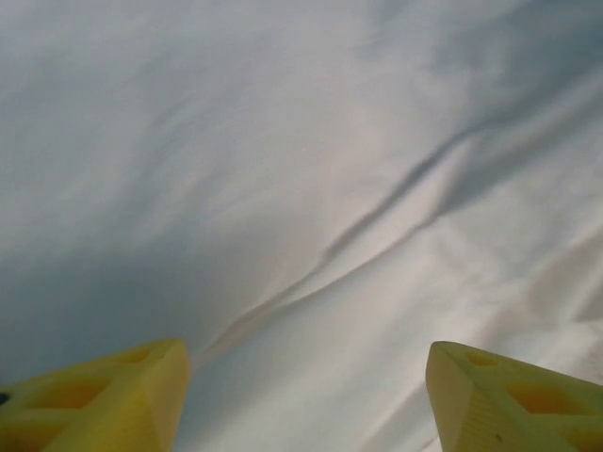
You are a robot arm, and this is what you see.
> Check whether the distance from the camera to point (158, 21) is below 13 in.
yes
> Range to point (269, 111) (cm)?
roughly 24.9 cm
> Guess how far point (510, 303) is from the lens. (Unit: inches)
roughly 9.7 in
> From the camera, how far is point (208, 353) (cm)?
roughly 18.7 cm
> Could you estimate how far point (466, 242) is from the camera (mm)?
roughly 255 mm
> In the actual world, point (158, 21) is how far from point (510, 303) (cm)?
roughly 30.8 cm
